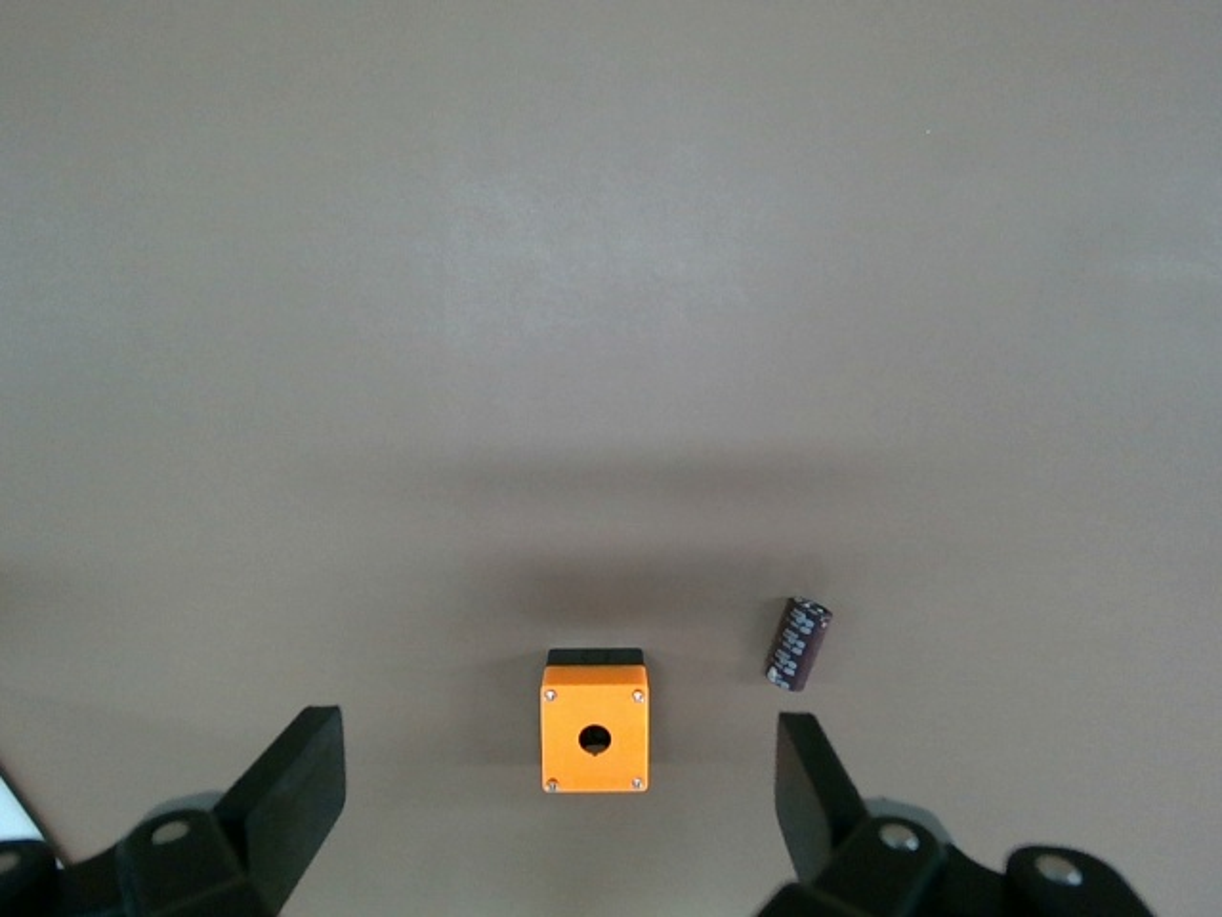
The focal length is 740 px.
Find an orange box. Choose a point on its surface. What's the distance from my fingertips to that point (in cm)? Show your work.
Where the fingertips would meet: pixel (567, 730), depth ≈ 16.4 cm
Orange box: pixel (596, 688), depth ≈ 50.0 cm
Forward = object depth - fingertip depth = 50.0 - 16.4 = 33.6 cm
Right of the fingertips ≈ -0.2 cm
Down from the fingertips ≈ 9.4 cm
Total distance = √(forward² + right² + down²) = √(33.6² + (-0.2)² + 9.4²) = 34.9 cm
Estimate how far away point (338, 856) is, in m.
0.574
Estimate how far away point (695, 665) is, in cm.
55.2
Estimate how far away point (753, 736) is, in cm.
56.2
